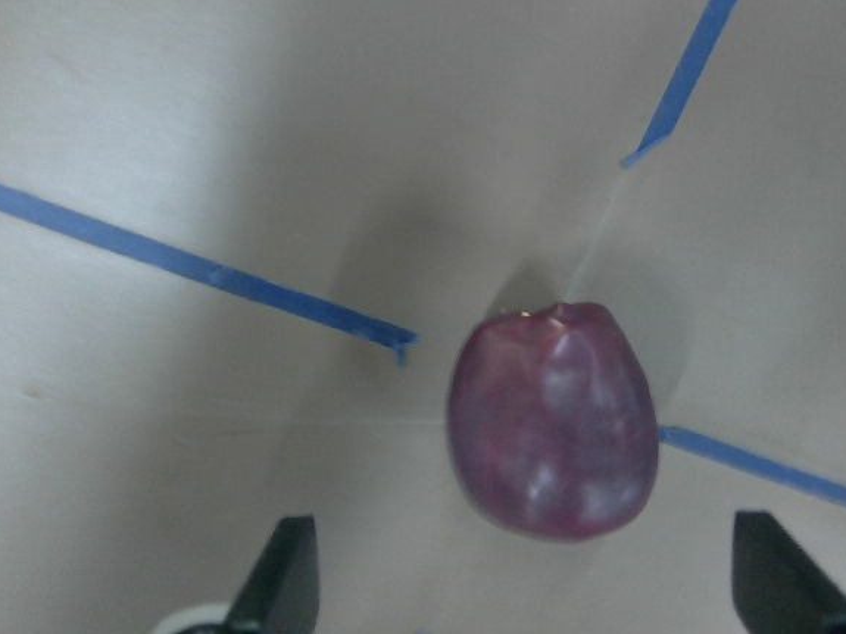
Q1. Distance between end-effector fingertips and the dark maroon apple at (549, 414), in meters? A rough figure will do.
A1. 0.09 meters in a straight line.

